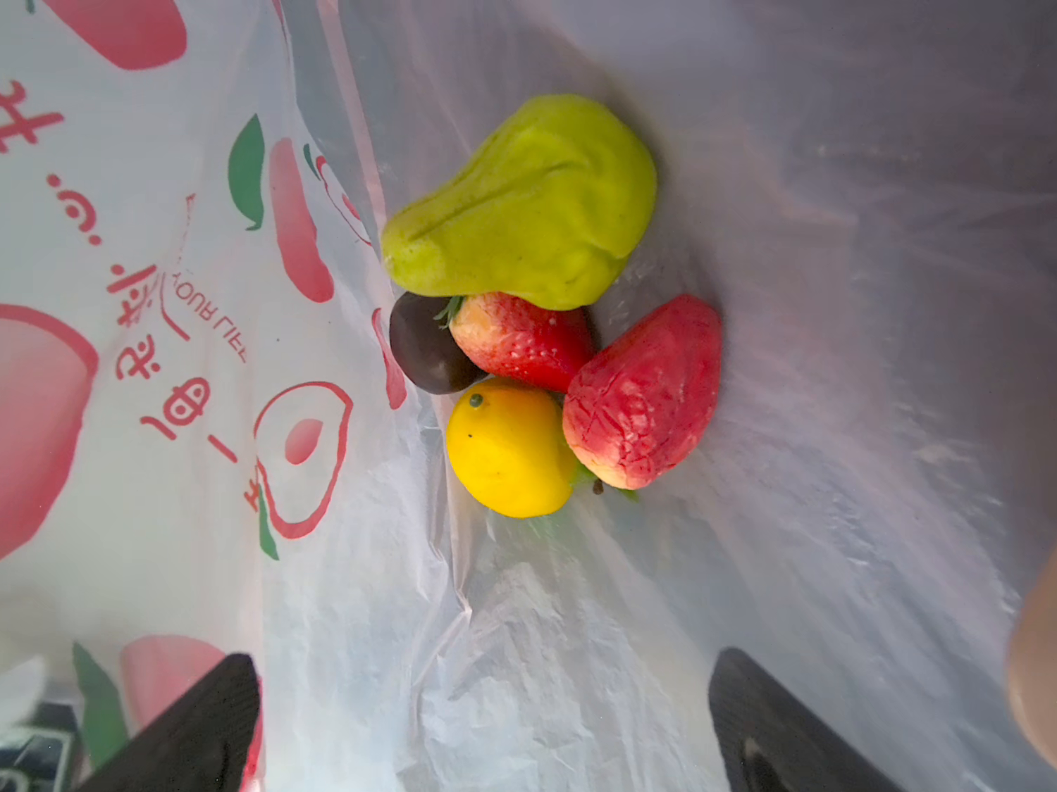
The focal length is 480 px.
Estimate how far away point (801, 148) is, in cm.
12.3
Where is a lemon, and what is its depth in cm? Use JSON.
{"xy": [511, 455], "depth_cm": 21.8}
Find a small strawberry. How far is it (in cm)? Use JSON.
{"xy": [525, 341], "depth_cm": 20.4}
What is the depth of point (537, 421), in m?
0.22
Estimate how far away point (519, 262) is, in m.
0.15
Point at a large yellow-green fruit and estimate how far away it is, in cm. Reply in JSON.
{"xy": [534, 224], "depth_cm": 14.8}
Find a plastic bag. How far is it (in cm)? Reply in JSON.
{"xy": [483, 655], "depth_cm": 29.7}
